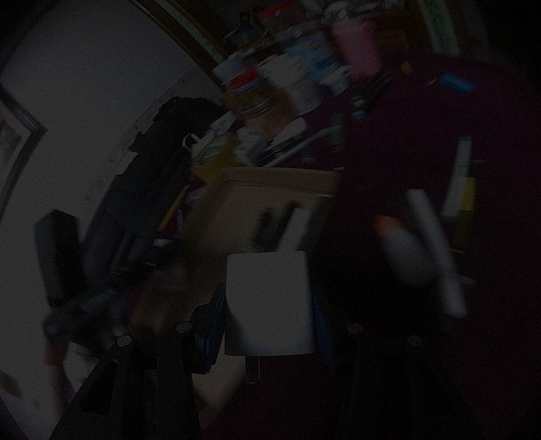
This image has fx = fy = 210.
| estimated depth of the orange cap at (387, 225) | 16 cm |
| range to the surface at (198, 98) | 124 cm |
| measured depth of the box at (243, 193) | 32 cm |
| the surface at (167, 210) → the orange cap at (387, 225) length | 118 cm |
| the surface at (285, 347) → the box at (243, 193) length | 26 cm |
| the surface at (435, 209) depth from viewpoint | 15 cm |
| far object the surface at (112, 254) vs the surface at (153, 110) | The surface at (153, 110) |
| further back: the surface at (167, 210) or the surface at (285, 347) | The surface at (167, 210) |
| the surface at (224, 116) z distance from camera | 102 cm |
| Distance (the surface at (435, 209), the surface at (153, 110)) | 169 cm |
